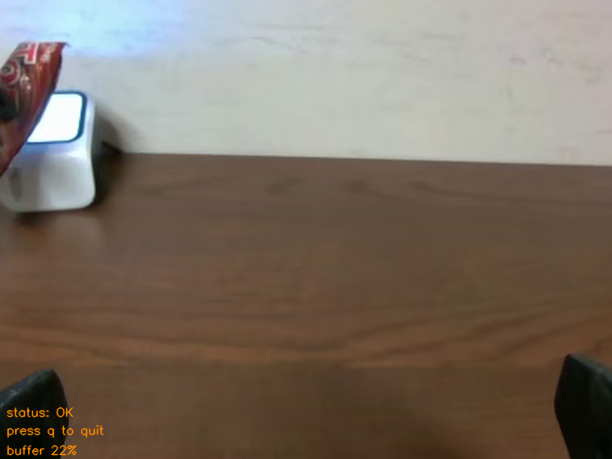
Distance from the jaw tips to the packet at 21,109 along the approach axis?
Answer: 33.8 cm.
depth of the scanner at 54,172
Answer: 45.5 cm.
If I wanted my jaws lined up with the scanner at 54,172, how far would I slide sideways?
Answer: 23.7 cm to the left.
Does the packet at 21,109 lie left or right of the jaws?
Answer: Left.
